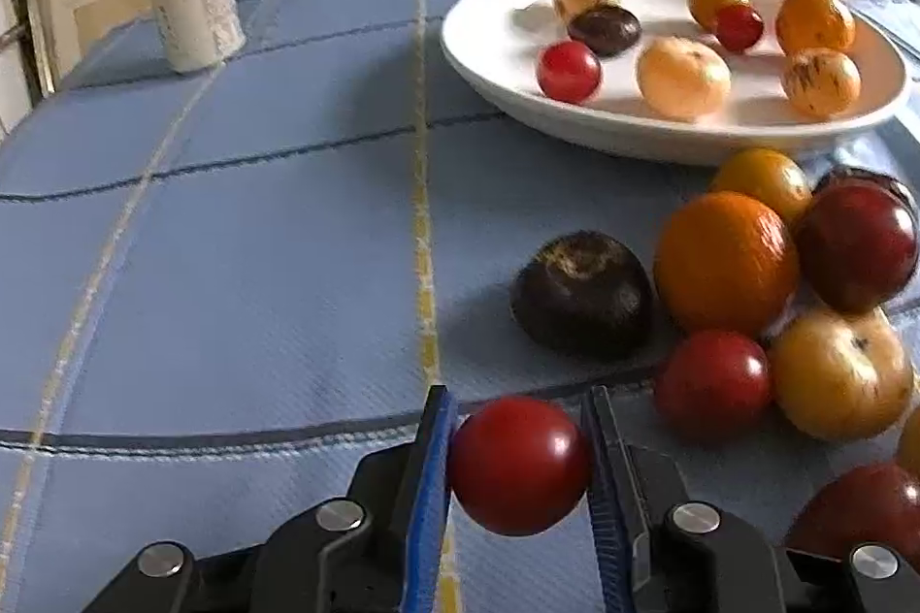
Of the dark red apple near [857, 245] and the dark brown fruit near [582, 294], which sits deeper in the scene?
The dark brown fruit.
From where this photo was taken, how far away is the small red tomato near [519, 464]?
About 4.0 in.
Please work out how wide the dark brown fruit near [582, 294] is.
About 1.8 in.
How much distance separates the camera from the drink can near [194, 7]?
About 14.2 in.
